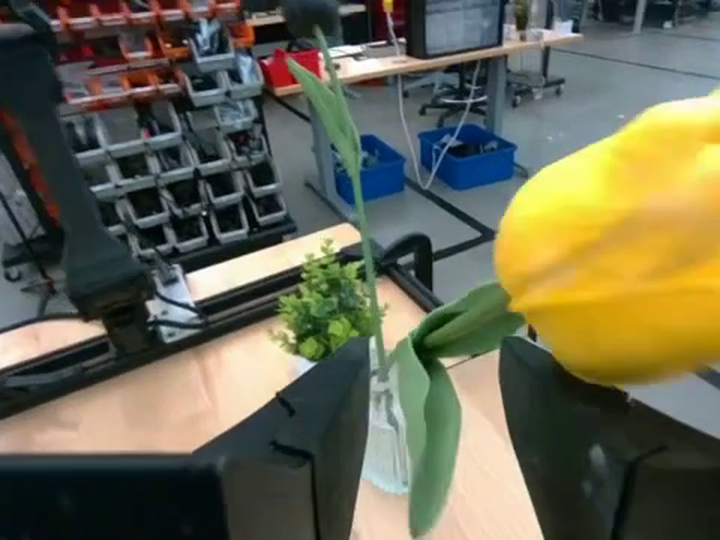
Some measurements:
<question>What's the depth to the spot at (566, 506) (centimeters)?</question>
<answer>It's 7 centimeters away.</answer>
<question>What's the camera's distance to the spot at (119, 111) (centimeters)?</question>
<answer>The spot at (119, 111) sits about 198 centimeters away.</answer>
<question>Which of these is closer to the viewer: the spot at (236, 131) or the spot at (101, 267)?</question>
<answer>The spot at (101, 267) is closer to the camera.</answer>
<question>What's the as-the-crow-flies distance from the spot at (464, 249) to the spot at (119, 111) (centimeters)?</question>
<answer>About 160 centimeters apart.</answer>
